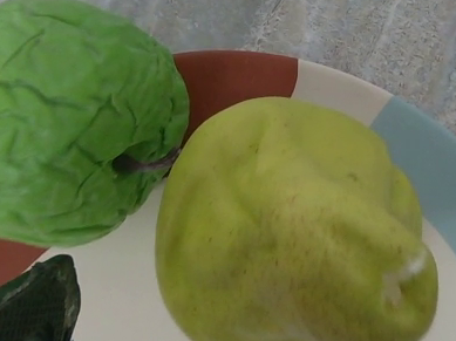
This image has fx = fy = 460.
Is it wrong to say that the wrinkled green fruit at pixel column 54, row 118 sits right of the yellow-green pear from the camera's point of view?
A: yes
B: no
A

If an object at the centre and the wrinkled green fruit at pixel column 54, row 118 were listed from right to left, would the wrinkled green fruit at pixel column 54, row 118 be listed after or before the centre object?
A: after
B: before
A

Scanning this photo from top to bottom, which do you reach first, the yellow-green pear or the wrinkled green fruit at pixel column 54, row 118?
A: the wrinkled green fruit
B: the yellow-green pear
A

